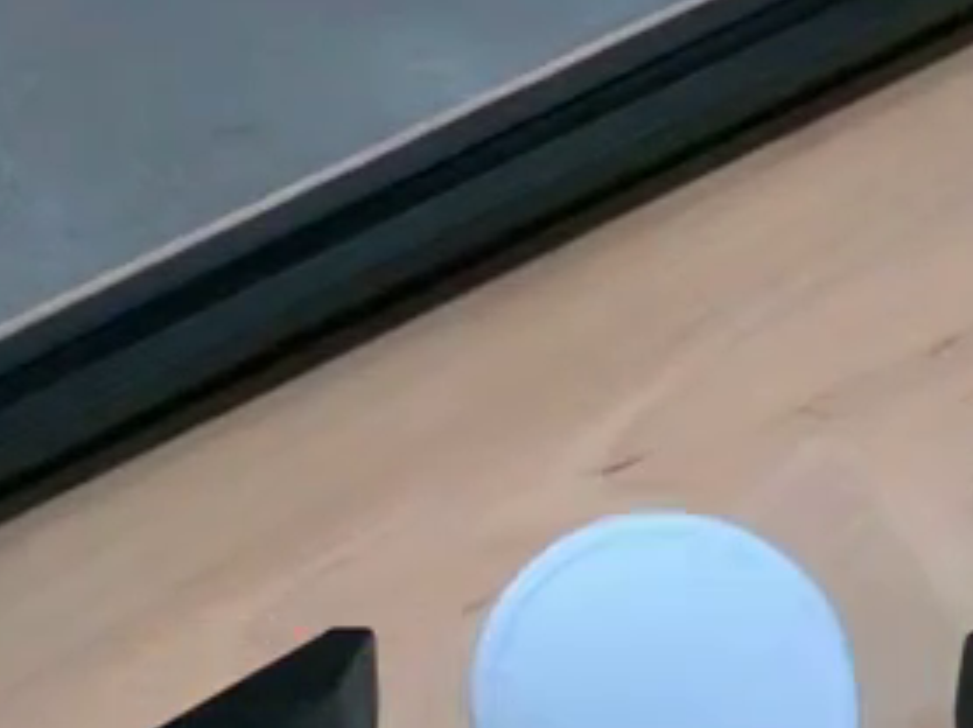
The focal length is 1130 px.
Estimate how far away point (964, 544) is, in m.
0.18
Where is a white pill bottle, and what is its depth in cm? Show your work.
Position in the image: (663, 715)
Opposite edges: (470, 717), (859, 717)
Apparent size = 859 − 470 = 389 px
Actual size ≈ 3.7 cm
Depth = focal length × actual size ÷ apparent size = 1130 × 3.7 ÷ 389 = 10.7 cm
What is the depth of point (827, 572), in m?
0.18
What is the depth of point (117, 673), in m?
0.18
